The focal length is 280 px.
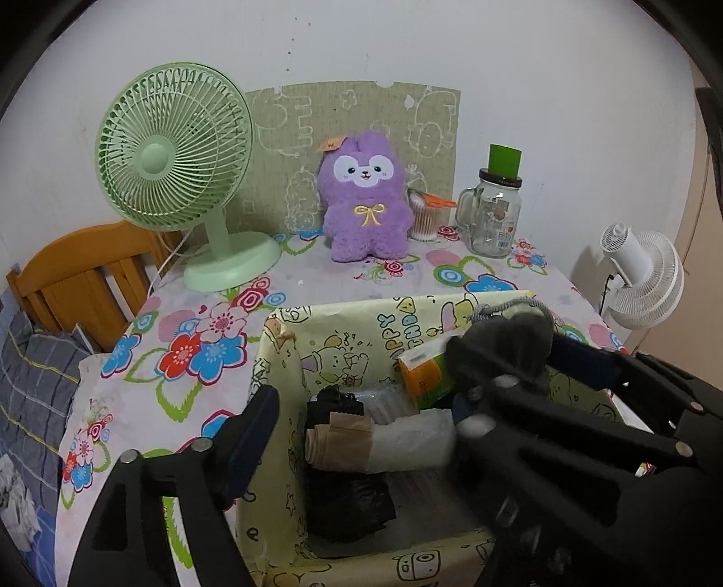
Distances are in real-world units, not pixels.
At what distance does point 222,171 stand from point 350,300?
0.732ft

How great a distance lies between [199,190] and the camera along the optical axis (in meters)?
0.25

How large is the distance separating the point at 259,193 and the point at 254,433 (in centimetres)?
49.7

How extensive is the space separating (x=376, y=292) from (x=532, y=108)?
1.702ft

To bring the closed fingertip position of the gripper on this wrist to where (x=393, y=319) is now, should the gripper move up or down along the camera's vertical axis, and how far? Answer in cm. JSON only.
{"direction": "up", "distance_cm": 3.2}

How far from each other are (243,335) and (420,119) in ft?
1.51

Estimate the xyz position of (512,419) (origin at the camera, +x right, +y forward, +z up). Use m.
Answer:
(0.041, 0.066, -0.029)

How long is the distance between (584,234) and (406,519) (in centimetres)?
81.2

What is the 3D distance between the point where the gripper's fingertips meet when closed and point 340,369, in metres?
0.08

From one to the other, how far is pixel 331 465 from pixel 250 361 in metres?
0.17

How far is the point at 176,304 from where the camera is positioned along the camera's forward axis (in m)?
0.34

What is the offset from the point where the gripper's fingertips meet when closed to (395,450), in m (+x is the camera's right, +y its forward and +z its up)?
(0.018, 0.014, -0.042)

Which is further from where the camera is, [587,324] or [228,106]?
[587,324]

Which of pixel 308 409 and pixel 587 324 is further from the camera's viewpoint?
pixel 587 324

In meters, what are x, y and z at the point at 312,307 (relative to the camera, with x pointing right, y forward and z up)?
(-0.033, 0.175, 0.005)

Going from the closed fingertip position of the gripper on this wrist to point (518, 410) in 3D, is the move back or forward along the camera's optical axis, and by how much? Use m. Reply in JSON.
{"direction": "back", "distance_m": 0.066}

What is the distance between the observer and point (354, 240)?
0.39 meters

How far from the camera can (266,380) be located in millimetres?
139

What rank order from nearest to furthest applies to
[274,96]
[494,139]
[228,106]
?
[228,106] < [274,96] < [494,139]

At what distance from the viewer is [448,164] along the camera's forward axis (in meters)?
0.46

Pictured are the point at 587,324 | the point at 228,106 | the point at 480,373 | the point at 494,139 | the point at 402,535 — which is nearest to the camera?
the point at 480,373

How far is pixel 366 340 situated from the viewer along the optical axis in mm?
190

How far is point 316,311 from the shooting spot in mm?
175

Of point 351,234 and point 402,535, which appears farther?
point 351,234

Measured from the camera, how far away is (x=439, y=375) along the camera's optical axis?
16.7 centimetres

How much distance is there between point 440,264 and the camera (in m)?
0.41

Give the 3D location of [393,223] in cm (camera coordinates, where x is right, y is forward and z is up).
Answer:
(4.2, 39.4, 13.5)
